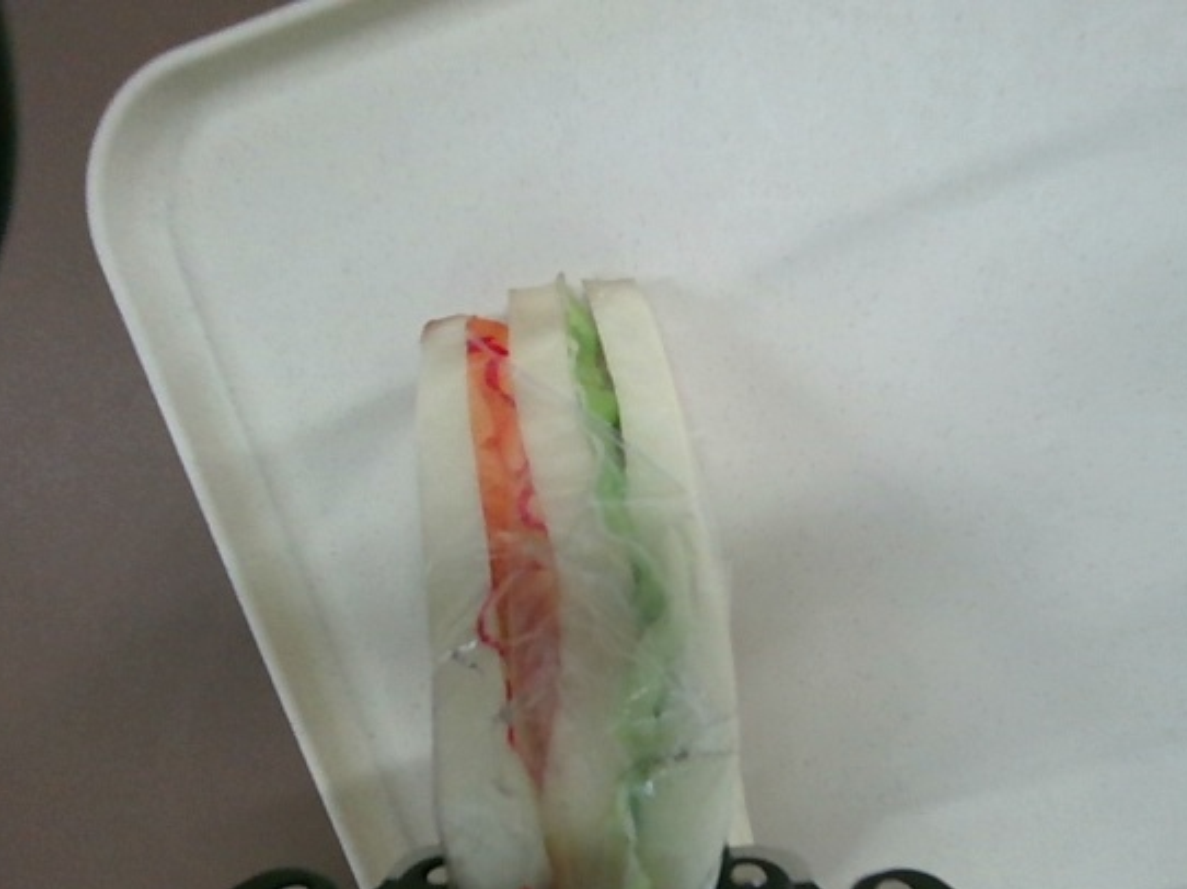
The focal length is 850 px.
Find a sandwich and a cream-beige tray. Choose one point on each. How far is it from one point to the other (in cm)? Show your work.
Sandwich: pixel (572, 655), depth ≈ 12.3 cm
Cream-beige tray: pixel (1026, 436), depth ≈ 18.8 cm
Offset across the image ≈ 10.0 cm
Depth offset = 18.8 − 12.3 = 6.5 cm
Distance = √(offset across the image² + depth offset²) = √(10.0² + 6.5²) = 11.9 cm
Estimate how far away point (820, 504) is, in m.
0.194
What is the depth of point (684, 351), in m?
0.189
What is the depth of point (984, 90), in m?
0.174
